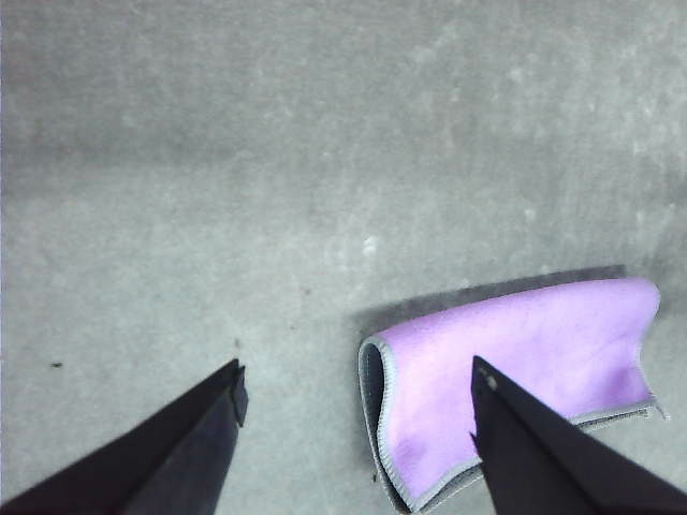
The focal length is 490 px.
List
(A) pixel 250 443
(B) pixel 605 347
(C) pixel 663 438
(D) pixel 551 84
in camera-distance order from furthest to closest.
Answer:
1. (C) pixel 663 438
2. (B) pixel 605 347
3. (D) pixel 551 84
4. (A) pixel 250 443

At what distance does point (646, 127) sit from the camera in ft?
1.27

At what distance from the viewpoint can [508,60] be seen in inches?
11.94

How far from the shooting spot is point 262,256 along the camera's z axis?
0.24m

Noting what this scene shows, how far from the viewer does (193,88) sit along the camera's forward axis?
0.698 feet

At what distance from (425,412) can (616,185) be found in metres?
0.23

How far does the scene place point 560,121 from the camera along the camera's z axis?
0.34 metres

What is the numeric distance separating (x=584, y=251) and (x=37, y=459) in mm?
355

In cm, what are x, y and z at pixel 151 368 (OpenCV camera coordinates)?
(-9.2, 5.0, 21.8)

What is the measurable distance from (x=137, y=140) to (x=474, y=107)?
0.624 ft

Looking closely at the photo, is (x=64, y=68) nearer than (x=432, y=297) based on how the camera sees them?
Yes

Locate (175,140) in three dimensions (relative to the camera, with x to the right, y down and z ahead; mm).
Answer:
(-79, -50, 212)

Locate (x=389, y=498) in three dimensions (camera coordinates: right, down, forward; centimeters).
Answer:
(1.9, 14.7, 29.7)

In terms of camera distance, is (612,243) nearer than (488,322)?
No

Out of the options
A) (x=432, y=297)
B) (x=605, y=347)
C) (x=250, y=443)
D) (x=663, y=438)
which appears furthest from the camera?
(x=663, y=438)

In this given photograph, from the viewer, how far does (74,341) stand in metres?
0.20

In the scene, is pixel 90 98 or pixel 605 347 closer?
pixel 90 98

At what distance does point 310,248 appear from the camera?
0.823 feet

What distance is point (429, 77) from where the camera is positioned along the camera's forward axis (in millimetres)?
275

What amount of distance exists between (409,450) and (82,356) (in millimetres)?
176

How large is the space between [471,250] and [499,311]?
0.04 meters

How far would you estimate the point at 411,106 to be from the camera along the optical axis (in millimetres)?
271
